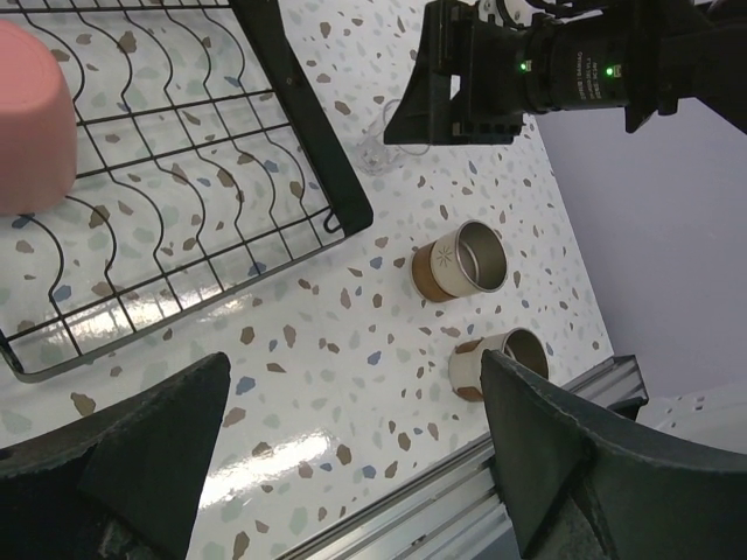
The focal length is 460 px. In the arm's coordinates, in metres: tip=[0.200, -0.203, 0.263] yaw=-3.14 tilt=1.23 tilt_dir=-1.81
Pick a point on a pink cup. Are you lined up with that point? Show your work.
Pink cup: at (37, 116)
Spot straight below the gripper: (179, 400)
Error right in the image ~ -0.112 m
Error up in the image ~ 0.127 m
Image right, in the arm's axes = (cos(yaw), sin(yaw)) = (cos(-3.14), sin(-3.14)) = (-1.000, -0.002)
Image up, in the arm's axes = (-sin(yaw), cos(yaw)) = (0.002, -1.000)
Move = error right * image right + error up * image up = -0.112 * (-1.000, -0.002) + 0.127 * (0.002, -1.000) = (0.112, -0.127) m
New position = tip + move = (0.200, -0.203) + (0.112, -0.127) = (0.312, -0.330) m
Length of the move = sqrt(0.112**2 + (-0.127)**2) = 0.169 m
Lined up (within 0.02 m)? 0.169 >= 0.02, so no
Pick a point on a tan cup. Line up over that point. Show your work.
Tan cup: at (445, 263)
Spot straight below the gripper: (179, 400)
Error right in the image ~ 0.225 m
Error up in the image ~ 0.144 m
Image right, in the arm's axes = (cos(yaw), sin(yaw)) = (cos(-3.14), sin(-3.14)) = (-1.000, -0.002)
Image up, in the arm's axes = (-sin(yaw), cos(yaw)) = (0.002, -1.000)
Move = error right * image right + error up * image up = 0.225 * (-1.000, -0.002) + 0.144 * (0.002, -1.000) = (-0.225, -0.144) m
New position = tip + move = (0.200, -0.203) + (-0.225, -0.144) = (-0.025, -0.347) m
Length of the move = sqrt((-0.225)**2 + (-0.144)**2) = 0.267 m
Already lined up (within 0.02 m)? 0.267 >= 0.02, so no
